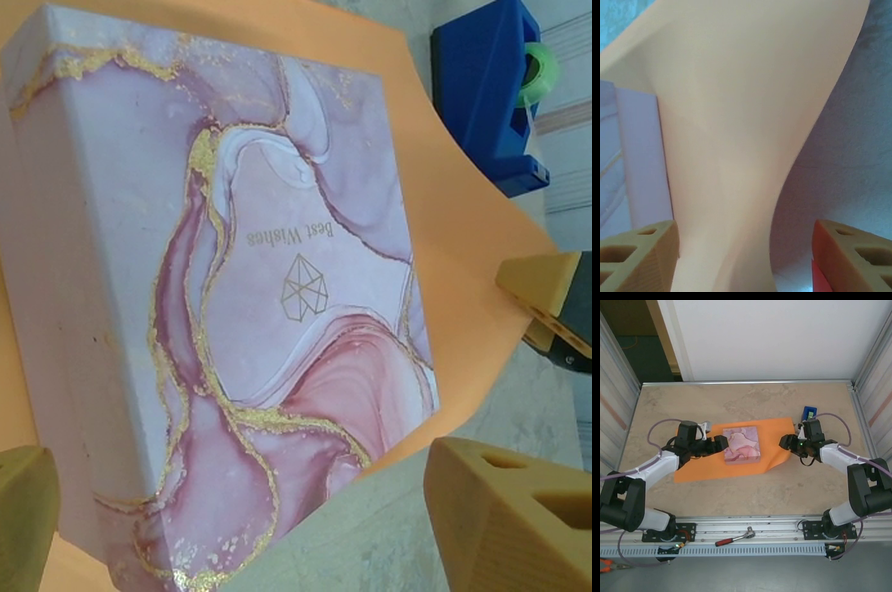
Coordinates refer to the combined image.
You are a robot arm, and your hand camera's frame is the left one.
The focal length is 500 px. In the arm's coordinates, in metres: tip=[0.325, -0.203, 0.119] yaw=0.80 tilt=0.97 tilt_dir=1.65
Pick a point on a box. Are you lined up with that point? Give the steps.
Box: at (252, 271)
Spot straight below the gripper: (132, 445)
Offset right in the image ≈ 0.035 m
Offset up in the image ≈ 0.048 m
Image right, in the arm's axes = (cos(yaw), sin(yaw)) = (cos(0.80), sin(0.80)) = (0.697, 0.717)
Image up, in the arm's axes = (-sin(yaw), cos(yaw)) = (-0.717, 0.697)
Move = offset right × image right + offset up × image up = 0.035 × (0.697, 0.717) + 0.048 × (-0.717, 0.697) = (-0.010, 0.059) m
New position = tip + move = (0.325, -0.203) + (-0.010, 0.059) = (0.315, -0.144) m
Length of the move = √((-0.010)² + 0.059²) = 0.060 m
Lined up (within 0.02 m)? 0.060 ≥ 0.02, so no
